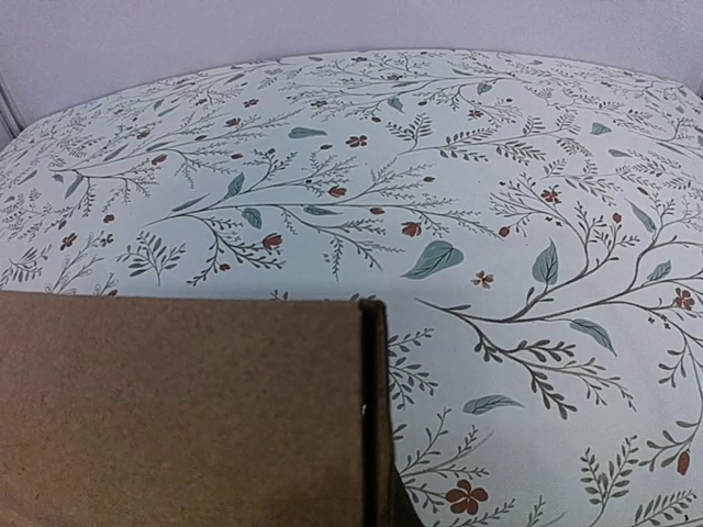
Depth reading at the spot at column 171, row 143?
A) 46.2 cm B) 30.5 cm C) 69.9 cm
B
Depth reading at the spot at column 89, row 32?
A) 21.6 cm B) 38.3 cm
B
Depth reading at the spot at column 635, row 59?
A) 8.5 cm B) 13.9 cm C) 22.8 cm D) 37.2 cm
D
